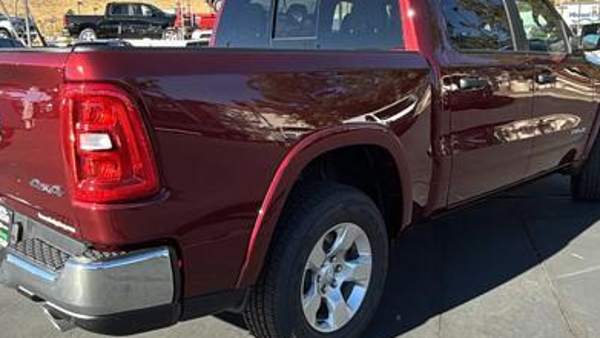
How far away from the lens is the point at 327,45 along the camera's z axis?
376 centimetres

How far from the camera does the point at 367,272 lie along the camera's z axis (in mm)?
3102

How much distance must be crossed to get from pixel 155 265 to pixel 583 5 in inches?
1881

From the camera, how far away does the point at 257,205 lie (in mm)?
2436

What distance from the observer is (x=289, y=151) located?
2.52m

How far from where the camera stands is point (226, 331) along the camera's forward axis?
3.30 metres

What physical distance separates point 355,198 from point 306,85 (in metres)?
0.62

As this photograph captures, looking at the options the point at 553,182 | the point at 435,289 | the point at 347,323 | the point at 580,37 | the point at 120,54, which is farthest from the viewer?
the point at 553,182

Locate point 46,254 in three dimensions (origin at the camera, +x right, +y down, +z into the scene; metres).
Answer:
(-0.95, 0.32, 2.29)

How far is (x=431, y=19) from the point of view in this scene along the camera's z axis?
3.41 metres

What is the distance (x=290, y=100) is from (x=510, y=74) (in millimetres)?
2025

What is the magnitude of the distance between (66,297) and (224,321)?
1400mm

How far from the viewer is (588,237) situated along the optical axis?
485cm

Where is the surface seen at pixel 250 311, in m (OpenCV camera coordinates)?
(-0.21, 0.61, 2.70)

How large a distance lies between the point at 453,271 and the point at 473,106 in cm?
114

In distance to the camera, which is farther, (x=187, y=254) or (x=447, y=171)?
(x=447, y=171)

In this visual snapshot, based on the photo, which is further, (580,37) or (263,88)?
(580,37)

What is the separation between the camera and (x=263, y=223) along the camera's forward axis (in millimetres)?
2464

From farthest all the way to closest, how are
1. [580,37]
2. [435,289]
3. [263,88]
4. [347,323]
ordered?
[580,37]
[435,289]
[347,323]
[263,88]

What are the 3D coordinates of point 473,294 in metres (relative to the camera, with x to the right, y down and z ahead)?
(1.03, 0.74, 3.80)

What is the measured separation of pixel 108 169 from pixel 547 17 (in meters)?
3.88

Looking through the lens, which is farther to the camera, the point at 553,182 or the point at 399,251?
the point at 553,182

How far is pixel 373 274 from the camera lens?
3.13m
